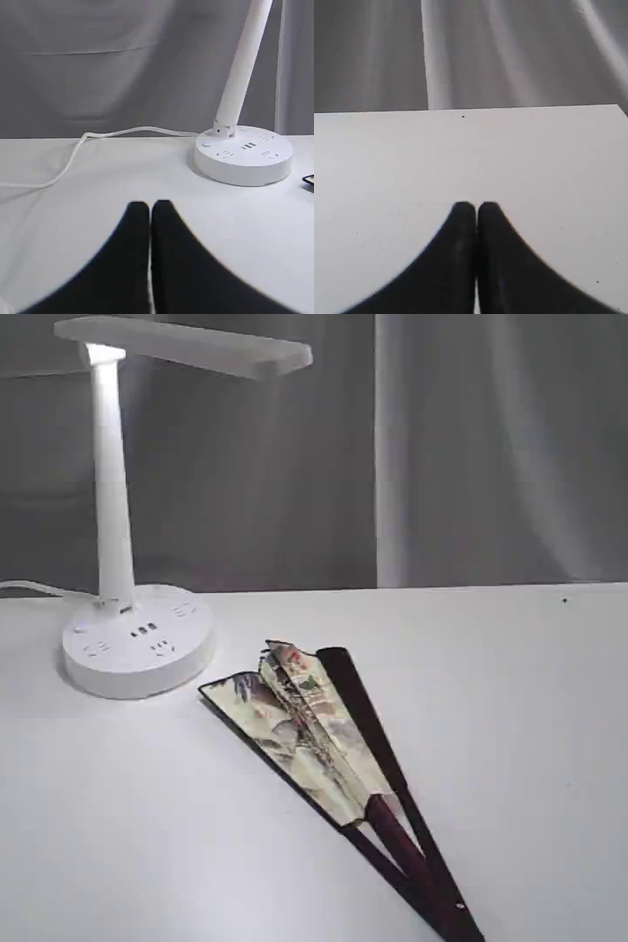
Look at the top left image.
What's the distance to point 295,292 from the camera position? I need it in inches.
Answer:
About 15.2 inches
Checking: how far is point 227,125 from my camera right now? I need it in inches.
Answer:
About 24.2 inches
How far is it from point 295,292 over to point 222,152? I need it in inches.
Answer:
About 9.5 inches
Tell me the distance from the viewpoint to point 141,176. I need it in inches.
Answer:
About 23.2 inches
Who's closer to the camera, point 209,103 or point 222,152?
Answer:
Point 222,152
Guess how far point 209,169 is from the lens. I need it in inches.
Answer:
About 22.6 inches
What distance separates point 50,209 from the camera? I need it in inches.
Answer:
About 20.1 inches
